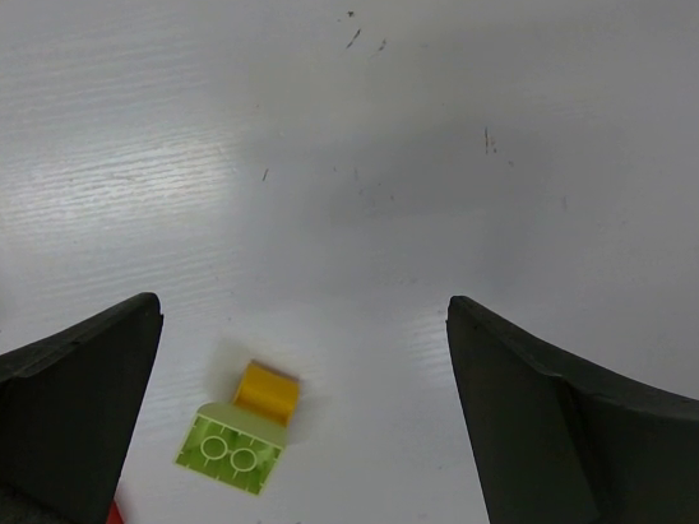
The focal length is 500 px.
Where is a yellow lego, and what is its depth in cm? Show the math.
Location: (268, 393)
Edge pixels: (241, 382), (295, 405)
Span in pixels = sqrt((295 - 241)^2 + (405 - 382)^2) = 59 px
Actual span ≈ 3.1 cm
Distance from the camera = focal length * actual span / span in pixels = 500 * 3.1 / 59 = 26.3 cm
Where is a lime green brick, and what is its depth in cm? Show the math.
Location: (235, 446)
Edge pixels: (192, 429), (275, 463)
Span in pixels = sqrt((275 - 192)^2 + (463 - 429)^2) = 90 px
Actual span ≈ 4.5 cm
Distance from the camera = focal length * actual span / span in pixels = 500 * 4.5 / 90 = 25.0 cm
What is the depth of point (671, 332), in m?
0.285
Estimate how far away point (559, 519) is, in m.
0.079
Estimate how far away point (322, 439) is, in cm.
29.1
